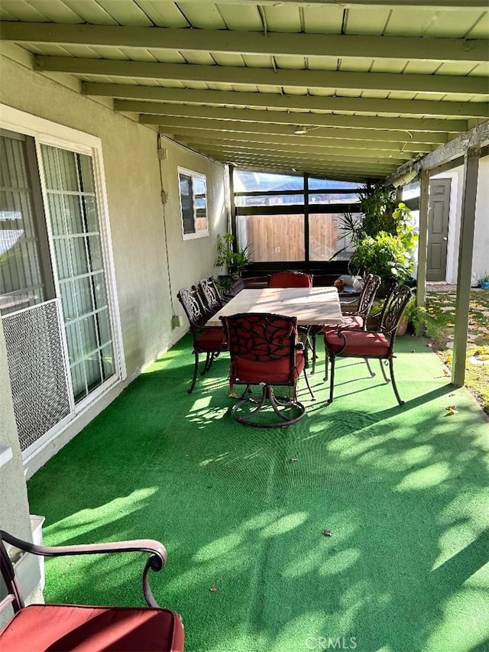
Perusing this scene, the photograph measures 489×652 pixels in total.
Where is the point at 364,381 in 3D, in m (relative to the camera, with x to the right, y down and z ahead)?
(1.12, 0.51, 4.28)

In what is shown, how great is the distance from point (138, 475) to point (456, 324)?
2886 millimetres

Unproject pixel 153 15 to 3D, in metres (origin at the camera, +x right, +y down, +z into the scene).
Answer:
(-0.45, -1.54, 2.29)

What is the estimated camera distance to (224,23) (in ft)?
7.55

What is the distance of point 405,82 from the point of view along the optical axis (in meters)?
2.75

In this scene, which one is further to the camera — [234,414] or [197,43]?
[234,414]

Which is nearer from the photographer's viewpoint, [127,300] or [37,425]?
[37,425]

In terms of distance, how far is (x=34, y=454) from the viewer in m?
2.93

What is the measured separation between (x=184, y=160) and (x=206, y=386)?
11.6 ft

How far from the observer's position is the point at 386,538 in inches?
87.3

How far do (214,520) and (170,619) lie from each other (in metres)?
1.09

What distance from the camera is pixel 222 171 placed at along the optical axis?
29.2 feet

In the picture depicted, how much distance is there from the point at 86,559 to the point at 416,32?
295 cm

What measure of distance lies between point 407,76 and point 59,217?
2.48 metres

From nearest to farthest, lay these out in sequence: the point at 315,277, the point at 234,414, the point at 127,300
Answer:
the point at 234,414 < the point at 127,300 < the point at 315,277

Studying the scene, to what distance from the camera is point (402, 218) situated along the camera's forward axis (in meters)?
6.61

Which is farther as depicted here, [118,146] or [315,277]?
[315,277]

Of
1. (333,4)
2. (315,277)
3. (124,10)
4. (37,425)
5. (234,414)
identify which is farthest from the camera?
(315,277)

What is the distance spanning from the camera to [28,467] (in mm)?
2855

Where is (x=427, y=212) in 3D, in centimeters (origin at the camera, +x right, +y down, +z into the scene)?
(209, -130, 525)

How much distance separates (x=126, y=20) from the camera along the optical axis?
7.75 ft

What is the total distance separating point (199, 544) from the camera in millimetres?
2240

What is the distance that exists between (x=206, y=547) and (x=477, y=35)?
2.73 meters
